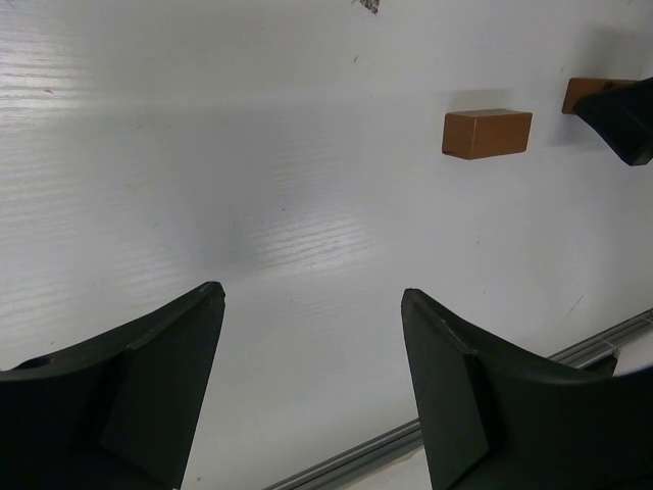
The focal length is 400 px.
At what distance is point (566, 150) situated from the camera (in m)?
0.377

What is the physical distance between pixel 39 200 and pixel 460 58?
0.278 m

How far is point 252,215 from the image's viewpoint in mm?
256

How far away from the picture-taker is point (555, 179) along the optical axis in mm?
386

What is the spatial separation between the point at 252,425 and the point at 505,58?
0.348 metres

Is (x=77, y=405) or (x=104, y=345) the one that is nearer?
(x=77, y=405)

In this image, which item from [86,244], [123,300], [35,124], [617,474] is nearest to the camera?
[617,474]

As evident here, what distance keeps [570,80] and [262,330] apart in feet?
1.090

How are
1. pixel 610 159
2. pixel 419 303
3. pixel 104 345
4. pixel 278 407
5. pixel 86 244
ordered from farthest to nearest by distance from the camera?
pixel 610 159
pixel 278 407
pixel 86 244
pixel 419 303
pixel 104 345

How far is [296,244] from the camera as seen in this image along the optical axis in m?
0.279

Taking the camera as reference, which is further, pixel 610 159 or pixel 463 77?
pixel 610 159

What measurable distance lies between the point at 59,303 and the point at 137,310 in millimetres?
41

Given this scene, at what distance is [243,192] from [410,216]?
0.137m

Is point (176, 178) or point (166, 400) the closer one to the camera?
point (166, 400)

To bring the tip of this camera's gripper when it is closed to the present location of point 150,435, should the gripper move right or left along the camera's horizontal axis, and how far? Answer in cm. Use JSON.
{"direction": "left", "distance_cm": 3.4}

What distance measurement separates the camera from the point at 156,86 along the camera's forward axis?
20.5 centimetres

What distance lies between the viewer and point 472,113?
0.292 metres

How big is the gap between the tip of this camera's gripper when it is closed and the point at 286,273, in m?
0.135

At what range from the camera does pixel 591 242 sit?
0.459 m

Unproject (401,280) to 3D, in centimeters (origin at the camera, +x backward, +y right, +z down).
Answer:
(-33.9, 6.3, 2.6)

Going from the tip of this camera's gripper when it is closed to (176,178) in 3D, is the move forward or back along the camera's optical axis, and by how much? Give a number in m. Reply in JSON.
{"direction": "forward", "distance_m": 0.076}

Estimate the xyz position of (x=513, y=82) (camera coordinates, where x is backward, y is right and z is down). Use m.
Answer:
(-0.316, 0.149, -0.132)

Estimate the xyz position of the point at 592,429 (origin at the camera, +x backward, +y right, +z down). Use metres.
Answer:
(-0.047, 0.032, 0.021)

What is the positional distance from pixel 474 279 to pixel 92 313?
0.318 meters

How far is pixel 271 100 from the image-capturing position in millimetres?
235

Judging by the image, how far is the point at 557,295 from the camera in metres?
0.467

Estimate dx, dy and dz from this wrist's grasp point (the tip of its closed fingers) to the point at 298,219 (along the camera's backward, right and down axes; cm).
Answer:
(-12.3, -1.3, -3.6)
